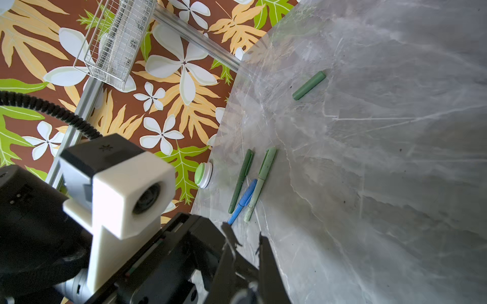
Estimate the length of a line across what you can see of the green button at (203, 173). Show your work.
Actual size ≈ 8.4 cm
Edge pixels: (199, 187), (207, 162)
Size in the image = √((207 - 199)² + (187 - 162)²) = 26 px
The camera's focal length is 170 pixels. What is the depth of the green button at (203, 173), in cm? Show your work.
Distance = focal length · actual size / size in the image = 170 · 8.4 / 26 = 54.9 cm
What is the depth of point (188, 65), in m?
0.668
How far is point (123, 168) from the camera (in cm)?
8.4
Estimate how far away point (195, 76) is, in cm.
68.2
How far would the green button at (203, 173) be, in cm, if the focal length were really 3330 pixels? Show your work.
Distance = focal length · actual size / size in the image = 3330 · 8.4 / 26 = 1075.8 cm
